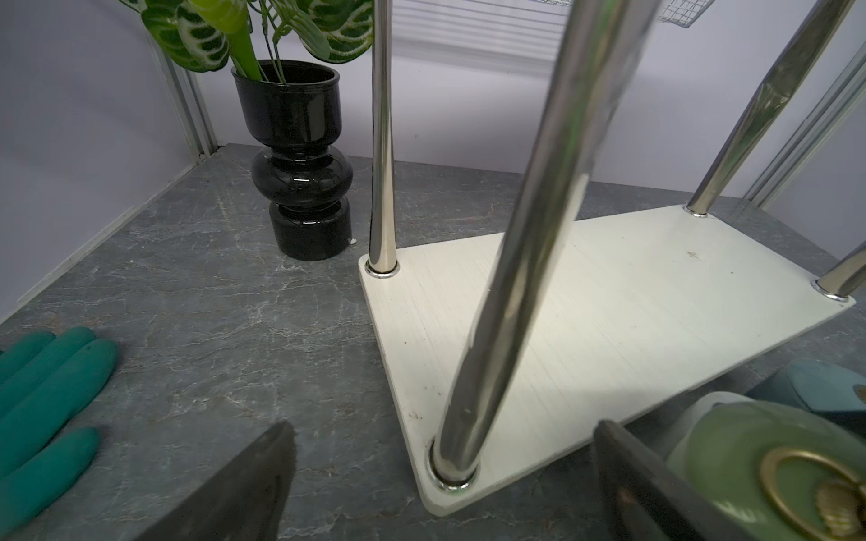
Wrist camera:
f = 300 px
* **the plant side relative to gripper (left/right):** left
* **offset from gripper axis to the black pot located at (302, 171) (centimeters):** 13.6 to the left, then 2.9 up
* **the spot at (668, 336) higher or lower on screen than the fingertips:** higher
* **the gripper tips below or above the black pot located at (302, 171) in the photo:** below
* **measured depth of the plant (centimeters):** 18.3
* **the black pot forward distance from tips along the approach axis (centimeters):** 25.4
